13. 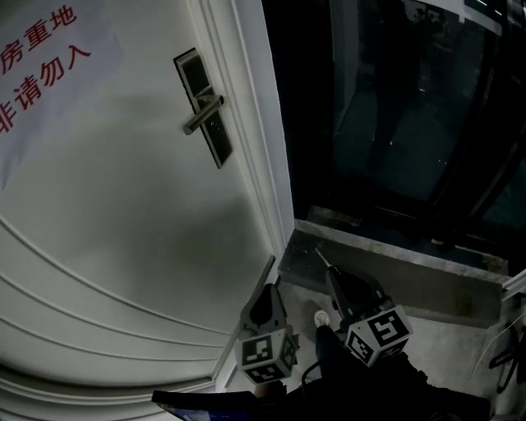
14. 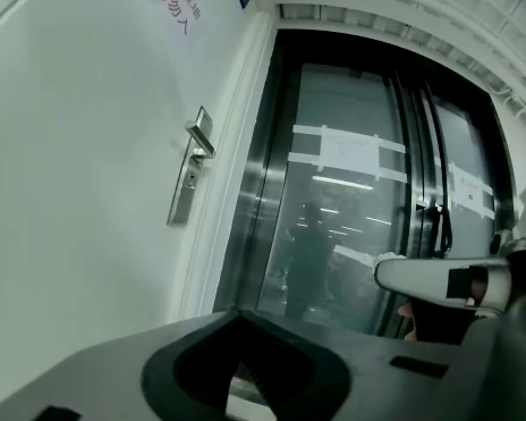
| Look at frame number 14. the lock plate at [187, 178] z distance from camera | 40.3 cm |
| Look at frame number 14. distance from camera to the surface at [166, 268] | 36.5 cm |
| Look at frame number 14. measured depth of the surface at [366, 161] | 85.2 cm |
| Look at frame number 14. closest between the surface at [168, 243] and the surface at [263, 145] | the surface at [168, 243] |
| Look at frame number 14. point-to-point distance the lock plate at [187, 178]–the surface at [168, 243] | 16.9 cm |
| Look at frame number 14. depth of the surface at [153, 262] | 32.1 cm |
